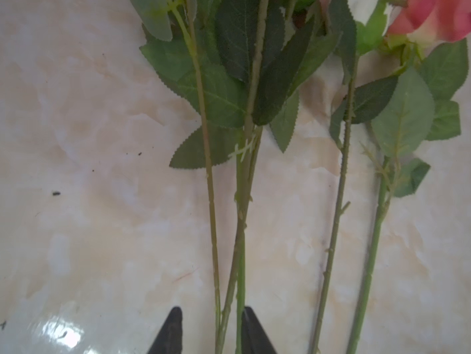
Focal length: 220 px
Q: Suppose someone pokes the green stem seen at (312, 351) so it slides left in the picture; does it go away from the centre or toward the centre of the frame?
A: toward the centre
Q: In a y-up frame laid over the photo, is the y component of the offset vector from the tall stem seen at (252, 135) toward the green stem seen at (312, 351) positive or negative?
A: negative
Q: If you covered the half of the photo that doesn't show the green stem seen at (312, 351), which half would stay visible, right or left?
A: right
